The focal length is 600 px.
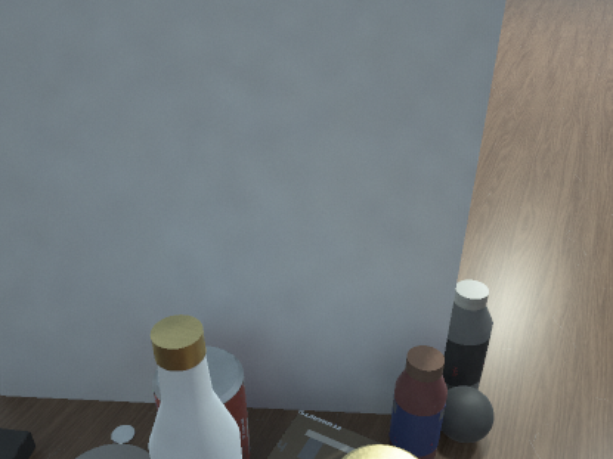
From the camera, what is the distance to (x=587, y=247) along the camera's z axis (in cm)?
83.6

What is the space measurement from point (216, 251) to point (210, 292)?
0.044m

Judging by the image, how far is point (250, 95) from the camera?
422mm

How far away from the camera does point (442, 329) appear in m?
0.522

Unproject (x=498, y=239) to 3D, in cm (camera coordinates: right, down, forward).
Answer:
(26.6, 1.5, 85.3)

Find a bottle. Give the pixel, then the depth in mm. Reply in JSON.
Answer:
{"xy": [420, 403], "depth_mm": 487}

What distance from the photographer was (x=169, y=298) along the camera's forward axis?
519 millimetres

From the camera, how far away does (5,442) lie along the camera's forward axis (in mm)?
517

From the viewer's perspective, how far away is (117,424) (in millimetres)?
565

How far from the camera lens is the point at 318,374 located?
556mm

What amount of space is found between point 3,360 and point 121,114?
0.989 ft

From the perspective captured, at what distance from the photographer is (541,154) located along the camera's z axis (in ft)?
3.599

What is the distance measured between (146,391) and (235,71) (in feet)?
1.100

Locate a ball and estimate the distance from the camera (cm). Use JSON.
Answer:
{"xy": [467, 415], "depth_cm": 52.3}

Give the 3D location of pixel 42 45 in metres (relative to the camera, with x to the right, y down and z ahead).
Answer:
(-0.181, -0.126, 0.410)
